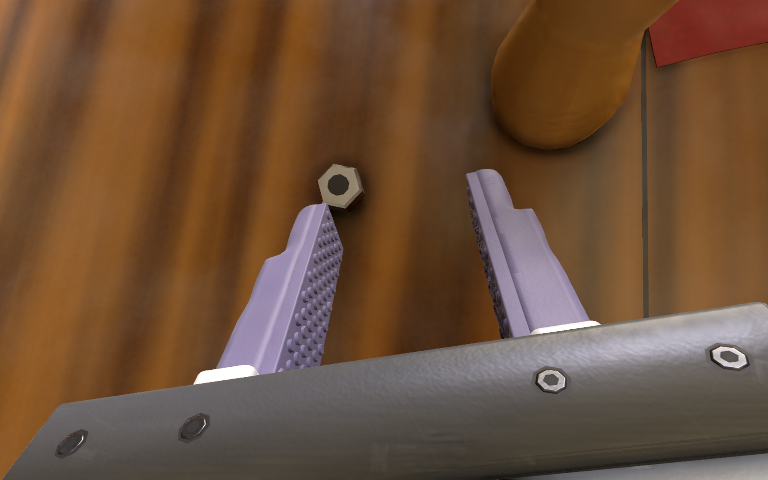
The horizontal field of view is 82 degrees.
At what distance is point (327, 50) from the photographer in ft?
0.735

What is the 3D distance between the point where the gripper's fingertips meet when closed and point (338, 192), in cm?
5.3

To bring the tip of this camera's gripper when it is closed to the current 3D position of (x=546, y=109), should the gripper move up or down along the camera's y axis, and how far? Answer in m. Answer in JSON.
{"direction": "up", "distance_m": 0.041}

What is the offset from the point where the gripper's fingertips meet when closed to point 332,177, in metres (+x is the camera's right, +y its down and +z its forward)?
(-0.029, -0.019, 0.047)

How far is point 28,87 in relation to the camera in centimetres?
24.2

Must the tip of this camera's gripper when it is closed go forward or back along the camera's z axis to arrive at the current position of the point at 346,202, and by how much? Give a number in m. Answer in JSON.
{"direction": "forward", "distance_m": 0.044}

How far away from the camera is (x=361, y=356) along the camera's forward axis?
0.632ft

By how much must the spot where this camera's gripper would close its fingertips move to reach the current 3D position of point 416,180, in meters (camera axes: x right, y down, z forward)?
(0.009, -0.018, 0.053)

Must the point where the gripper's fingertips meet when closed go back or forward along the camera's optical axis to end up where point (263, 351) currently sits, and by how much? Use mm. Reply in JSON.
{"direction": "back", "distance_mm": 58}

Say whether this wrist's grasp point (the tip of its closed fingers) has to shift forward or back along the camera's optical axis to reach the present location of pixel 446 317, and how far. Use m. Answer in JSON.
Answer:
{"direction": "forward", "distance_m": 0.039}

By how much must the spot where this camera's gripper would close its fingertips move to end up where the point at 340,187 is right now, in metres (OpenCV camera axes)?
(-0.025, -0.014, 0.045)

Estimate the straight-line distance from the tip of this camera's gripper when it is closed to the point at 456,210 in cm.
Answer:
5.5

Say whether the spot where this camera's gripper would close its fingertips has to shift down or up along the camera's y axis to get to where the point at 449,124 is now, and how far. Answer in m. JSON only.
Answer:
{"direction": "up", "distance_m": 0.045}

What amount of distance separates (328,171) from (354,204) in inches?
0.74

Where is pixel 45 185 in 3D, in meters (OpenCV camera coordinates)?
(-0.173, -0.028, 0.228)

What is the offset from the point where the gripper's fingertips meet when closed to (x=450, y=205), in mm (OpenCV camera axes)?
(24, -6, 48)

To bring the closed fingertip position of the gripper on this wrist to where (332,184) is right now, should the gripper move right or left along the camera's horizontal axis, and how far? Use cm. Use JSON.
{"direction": "left", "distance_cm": 2.9}

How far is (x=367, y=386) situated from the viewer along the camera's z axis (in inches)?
2.50

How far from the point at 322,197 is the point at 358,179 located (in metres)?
0.018

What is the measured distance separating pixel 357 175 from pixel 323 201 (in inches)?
0.75
